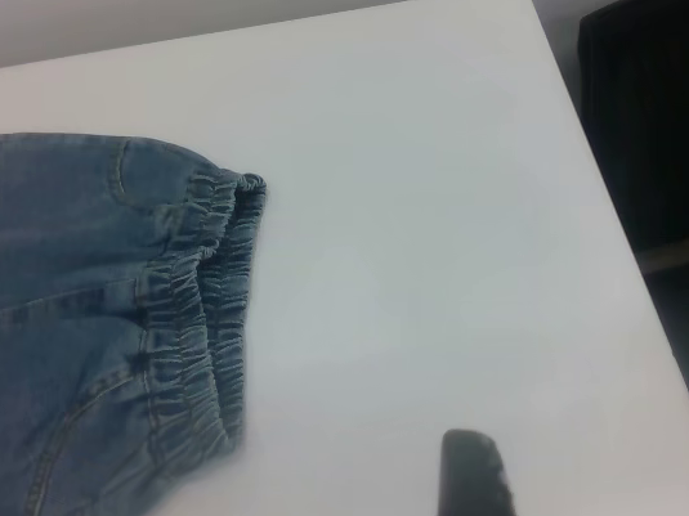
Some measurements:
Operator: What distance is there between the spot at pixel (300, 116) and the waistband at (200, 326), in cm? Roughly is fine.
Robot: Close to 20 centimetres.
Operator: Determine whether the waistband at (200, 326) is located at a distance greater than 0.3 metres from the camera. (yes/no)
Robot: Yes.
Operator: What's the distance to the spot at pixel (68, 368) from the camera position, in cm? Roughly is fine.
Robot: 52 centimetres or so.
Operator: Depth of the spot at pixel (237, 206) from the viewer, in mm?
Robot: About 580 millimetres from the camera.
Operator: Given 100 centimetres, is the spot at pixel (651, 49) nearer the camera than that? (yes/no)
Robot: Yes.
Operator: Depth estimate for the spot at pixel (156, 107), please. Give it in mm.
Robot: 655 millimetres, roughly.
